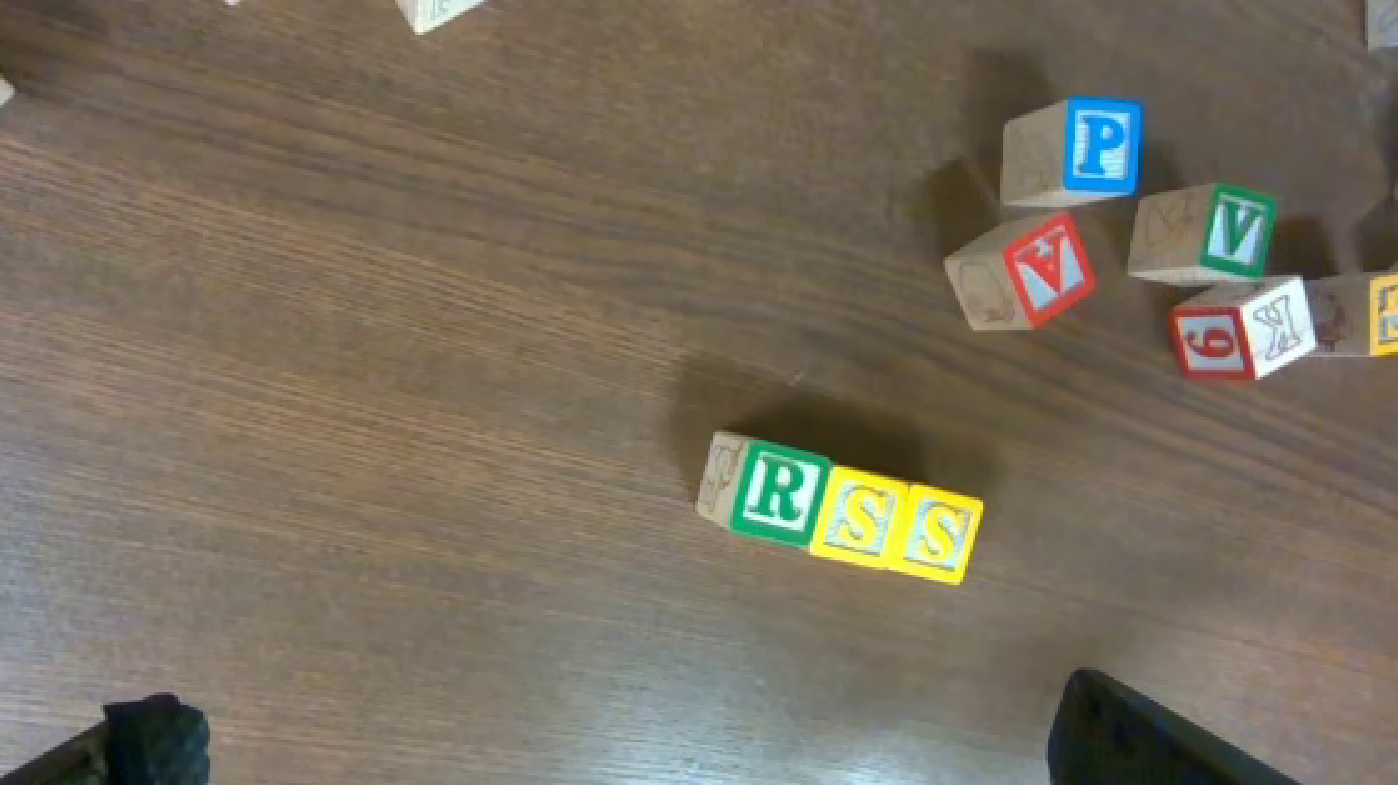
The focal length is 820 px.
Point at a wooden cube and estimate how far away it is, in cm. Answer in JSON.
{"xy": [1021, 276], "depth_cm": 27.3}
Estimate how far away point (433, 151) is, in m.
0.253
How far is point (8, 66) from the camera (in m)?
0.224
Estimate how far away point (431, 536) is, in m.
0.267
